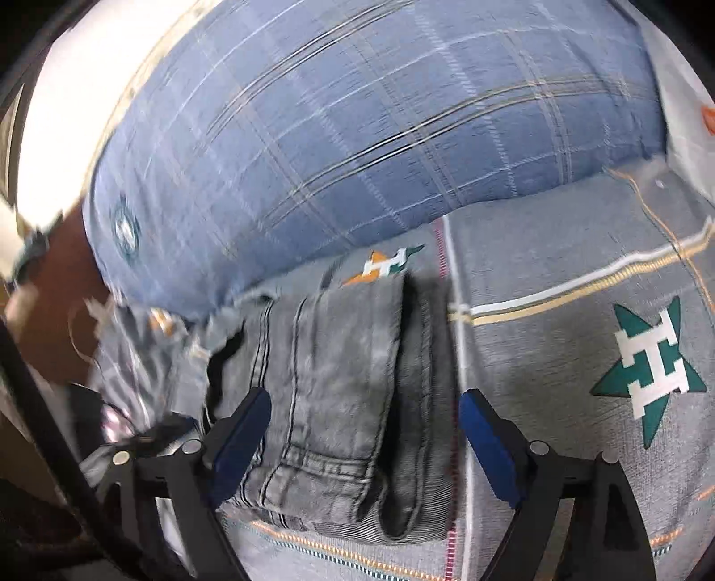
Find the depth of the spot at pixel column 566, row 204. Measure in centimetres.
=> 22.2
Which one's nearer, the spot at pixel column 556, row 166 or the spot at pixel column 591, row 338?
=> spot at pixel column 591, row 338
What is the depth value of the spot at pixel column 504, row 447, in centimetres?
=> 7.3
